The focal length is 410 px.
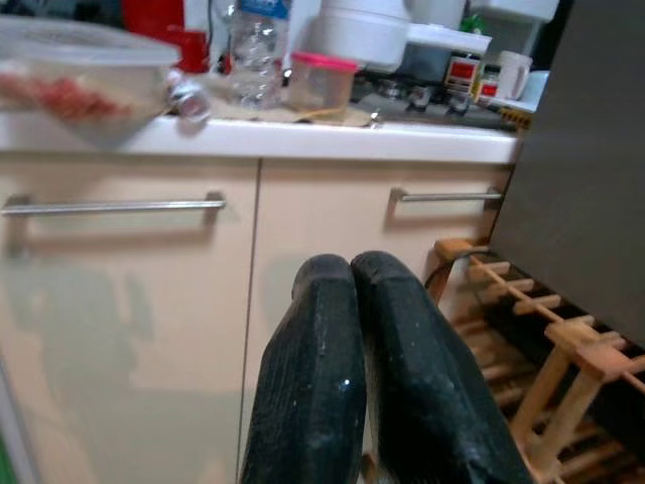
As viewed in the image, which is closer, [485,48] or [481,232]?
[481,232]

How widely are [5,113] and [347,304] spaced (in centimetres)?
40.4

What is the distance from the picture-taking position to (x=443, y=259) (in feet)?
2.06

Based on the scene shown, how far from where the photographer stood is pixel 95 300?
18.93 inches

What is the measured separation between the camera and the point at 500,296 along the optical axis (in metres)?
0.56

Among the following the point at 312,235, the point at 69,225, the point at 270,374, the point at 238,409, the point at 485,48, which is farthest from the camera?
the point at 485,48

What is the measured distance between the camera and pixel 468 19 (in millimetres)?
913

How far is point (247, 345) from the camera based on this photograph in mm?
602

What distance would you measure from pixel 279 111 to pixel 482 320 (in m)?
0.52

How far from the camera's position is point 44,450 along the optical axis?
0.56m

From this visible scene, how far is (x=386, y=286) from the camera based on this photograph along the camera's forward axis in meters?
0.08

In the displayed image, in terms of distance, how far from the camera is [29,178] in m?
0.39

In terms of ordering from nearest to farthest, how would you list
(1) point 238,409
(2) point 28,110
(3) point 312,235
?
(2) point 28,110 → (3) point 312,235 → (1) point 238,409

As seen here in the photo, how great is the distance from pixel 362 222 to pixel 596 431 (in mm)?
427

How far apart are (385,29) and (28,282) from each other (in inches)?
28.34

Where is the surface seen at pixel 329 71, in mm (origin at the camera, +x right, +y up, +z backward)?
(9, 188, -465)

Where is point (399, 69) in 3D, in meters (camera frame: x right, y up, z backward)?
(0.174, 0.369, -0.902)

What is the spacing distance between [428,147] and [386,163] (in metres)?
0.06

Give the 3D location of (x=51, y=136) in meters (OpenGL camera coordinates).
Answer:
(-0.245, 0.089, -0.368)

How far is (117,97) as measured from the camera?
0.35 meters

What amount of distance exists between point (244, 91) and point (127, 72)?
6.47 inches

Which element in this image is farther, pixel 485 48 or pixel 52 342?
pixel 485 48

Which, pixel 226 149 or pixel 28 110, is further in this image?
pixel 226 149
